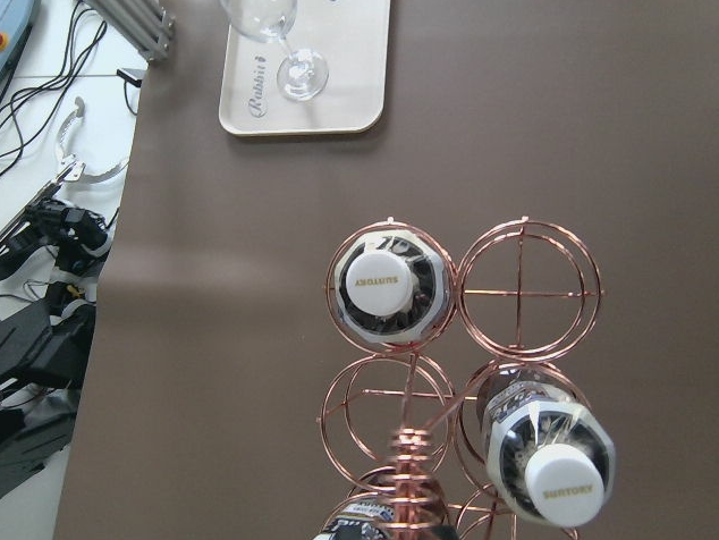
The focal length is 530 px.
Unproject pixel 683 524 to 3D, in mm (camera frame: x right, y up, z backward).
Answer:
(314, -247, -506)

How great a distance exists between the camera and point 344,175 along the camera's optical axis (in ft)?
2.141

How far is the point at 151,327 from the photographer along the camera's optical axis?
66.8 centimetres

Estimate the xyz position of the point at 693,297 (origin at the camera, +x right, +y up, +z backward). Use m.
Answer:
(0.344, -0.029, -0.542)

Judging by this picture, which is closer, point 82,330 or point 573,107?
point 573,107

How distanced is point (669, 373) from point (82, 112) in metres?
0.933

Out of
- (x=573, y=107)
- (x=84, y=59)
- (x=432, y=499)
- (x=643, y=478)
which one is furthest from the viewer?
(x=84, y=59)

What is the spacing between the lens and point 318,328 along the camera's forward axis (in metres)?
0.623

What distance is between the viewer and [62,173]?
2.770 ft

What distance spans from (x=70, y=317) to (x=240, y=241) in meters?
0.304

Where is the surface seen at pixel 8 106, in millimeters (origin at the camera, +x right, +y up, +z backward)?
(-617, 288, -925)

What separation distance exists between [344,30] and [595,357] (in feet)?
1.655

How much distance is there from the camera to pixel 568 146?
0.599 m

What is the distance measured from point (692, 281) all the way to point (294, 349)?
0.437 meters

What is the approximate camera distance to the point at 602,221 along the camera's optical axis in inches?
22.68

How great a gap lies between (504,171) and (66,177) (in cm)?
67.9

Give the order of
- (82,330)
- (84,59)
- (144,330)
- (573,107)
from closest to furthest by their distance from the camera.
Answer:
1. (573,107)
2. (144,330)
3. (82,330)
4. (84,59)

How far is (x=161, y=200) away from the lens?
2.298 ft

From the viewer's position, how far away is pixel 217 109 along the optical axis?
2.327 feet

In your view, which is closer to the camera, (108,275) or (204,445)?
(204,445)

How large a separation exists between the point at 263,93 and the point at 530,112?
0.339 metres

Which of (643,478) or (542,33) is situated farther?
(542,33)

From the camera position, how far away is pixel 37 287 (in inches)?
32.85
